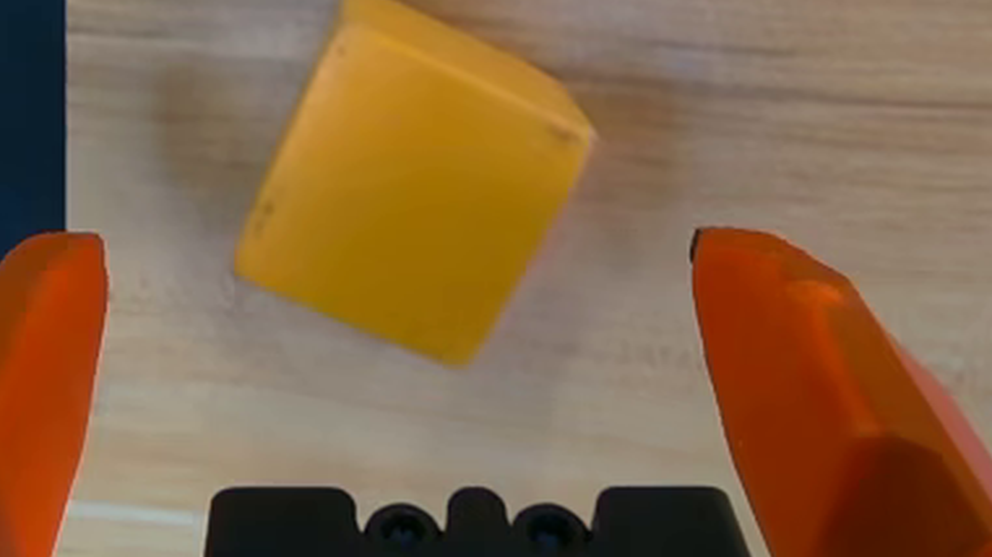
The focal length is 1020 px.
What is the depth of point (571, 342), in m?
0.190
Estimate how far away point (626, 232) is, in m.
0.182
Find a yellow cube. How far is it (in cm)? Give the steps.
Position in the image: (430, 154)
Endpoints: (290, 127), (541, 236)
Size in pixels = √((541 − 290)² + (236 − 127)²) = 274 px
Actual size ≈ 3.8 cm
Depth = focal length × actual size ÷ size in pixels = 1020 × 3.8 ÷ 274 = 14.1 cm
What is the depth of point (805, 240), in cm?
18.1
